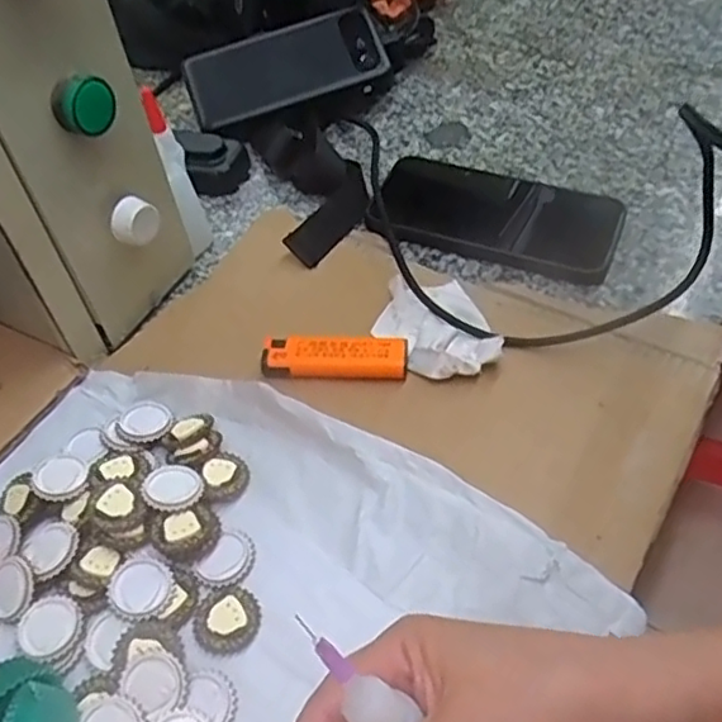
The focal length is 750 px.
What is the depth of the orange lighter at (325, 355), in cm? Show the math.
Edges: (261, 355), (407, 358)
Physical size parallel to the image plane ≈ 8.0 cm
Size in the image = sqrt((407 - 261)^2 + (358 - 355)^2) = 146 px
Depth = focal length * physical size / size in the image = 750 * 8.0 / 146 = 41.1 cm
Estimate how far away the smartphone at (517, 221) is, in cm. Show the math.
Edges: (381, 195), (617, 246)
Physical size parallel to the image plane ≈ 16.4 cm
Size in the image = sqrt((617 - 381)^2 + (246 - 195)^2) = 241 px
Depth = focal length * physical size / size in the image = 750 * 16.4 / 241 = 51.0 cm
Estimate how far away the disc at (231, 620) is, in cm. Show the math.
Edges: (227, 587), (227, 655)
Physical size parallel to the image plane ≈ 2.9 cm
Size in the image = 655 - 587 = 68 px
Depth = focal length * physical size / size in the image = 750 * 2.9 / 68 = 32.0 cm
